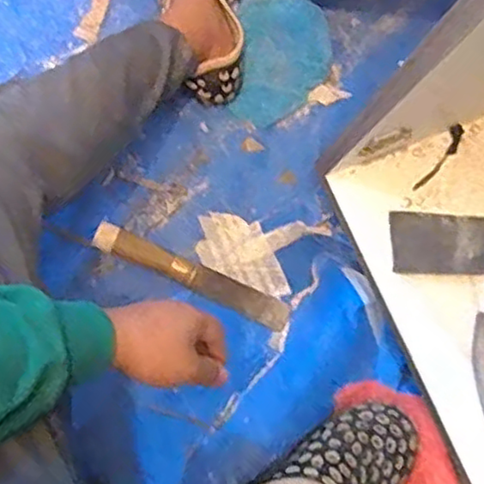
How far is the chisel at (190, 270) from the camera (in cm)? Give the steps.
Edge pixels: (96, 232), (288, 321)
Actual span ~ 25.4 cm
Span in the image = sqrt((288 - 96)**2 + (321 - 232)**2) = 212 px
Focal length ~ 640 px
Depth = focal length * actual span / span in the image = 640 * 25.4 / 212 = 76.7 cm
